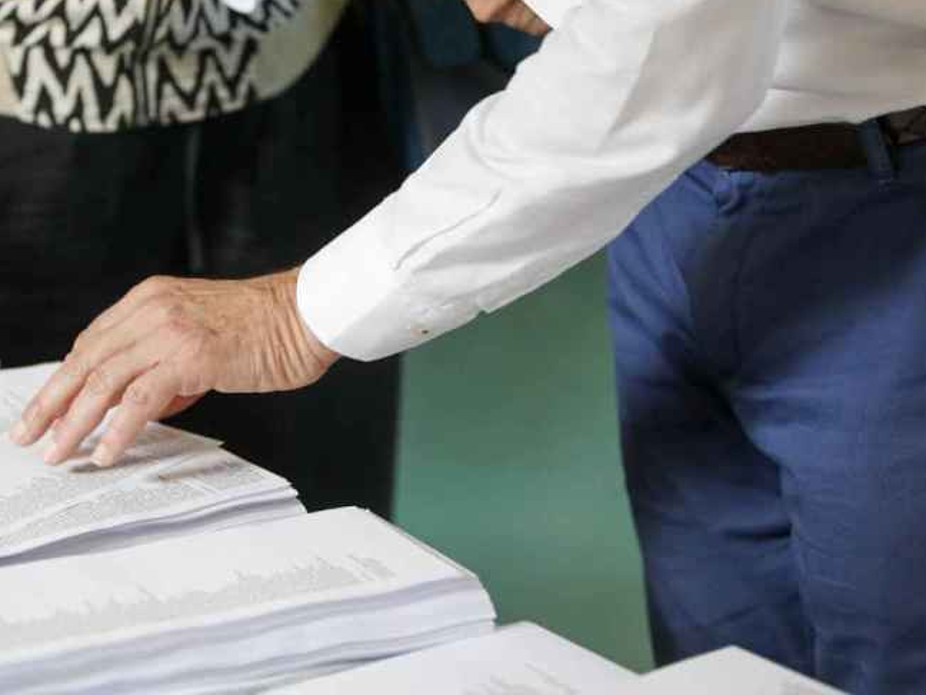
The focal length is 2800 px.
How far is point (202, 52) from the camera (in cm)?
193.3
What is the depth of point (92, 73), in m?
1.884
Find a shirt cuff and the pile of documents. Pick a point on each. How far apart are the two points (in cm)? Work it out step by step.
Shirt cuff: pixel (369, 296), depth ≈ 145.6 cm
Pile of documents: pixel (183, 611), depth ≈ 132.9 cm
Offset across the image ≈ 17.5 cm
Depth offset = 145.6 - 132.9 = 12.7 cm
Total distance = sqrt(offset across the image^2 + depth offset^2) = sqrt(17.5^2 + 12.7^2) = 21.6 cm
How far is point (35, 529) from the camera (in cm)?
141.4
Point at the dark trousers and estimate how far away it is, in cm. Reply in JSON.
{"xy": [122, 235], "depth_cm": 195.5}
